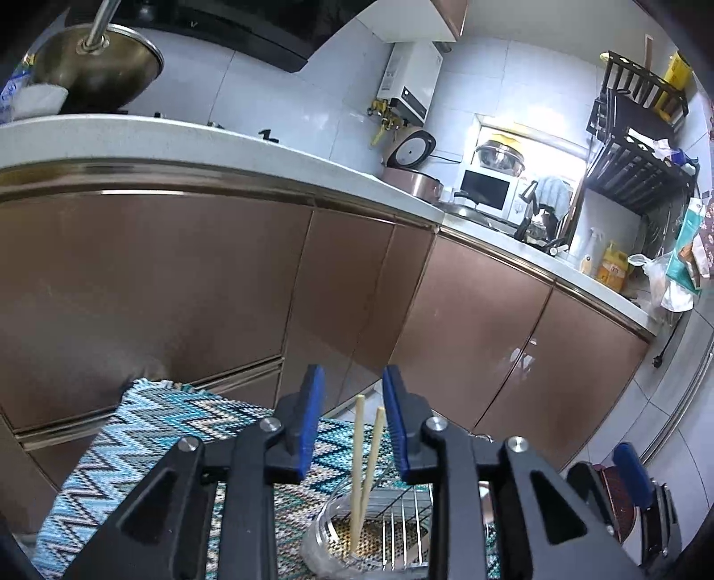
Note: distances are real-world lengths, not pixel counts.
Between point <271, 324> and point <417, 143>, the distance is 125.9 centimetres.
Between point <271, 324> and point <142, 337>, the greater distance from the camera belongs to point <271, 324>.
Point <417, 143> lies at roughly 125.4 centimetres from the camera.
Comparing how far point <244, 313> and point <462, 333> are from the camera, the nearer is point <244, 313>.
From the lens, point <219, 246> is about 33.4 centimetres away.
